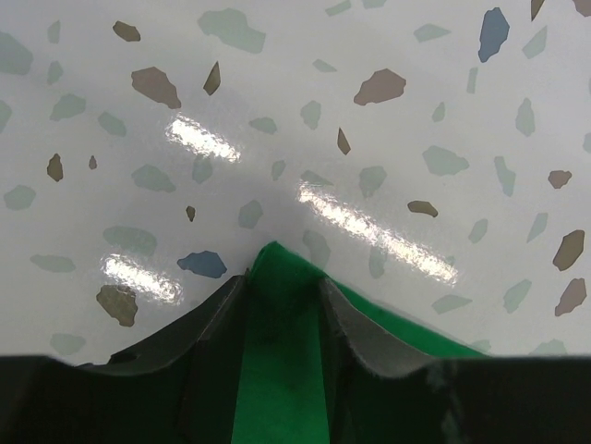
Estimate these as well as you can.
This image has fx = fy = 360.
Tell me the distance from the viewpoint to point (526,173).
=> Its depth is about 6.3 in.
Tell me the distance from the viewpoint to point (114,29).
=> Its depth is about 5.4 in.
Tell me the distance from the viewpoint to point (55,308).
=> Its depth is about 5.8 in.
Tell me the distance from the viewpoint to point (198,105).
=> Its depth is about 5.6 in.
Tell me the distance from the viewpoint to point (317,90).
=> Its depth is about 5.7 in.
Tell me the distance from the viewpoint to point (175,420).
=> Its depth is about 2.4 in.
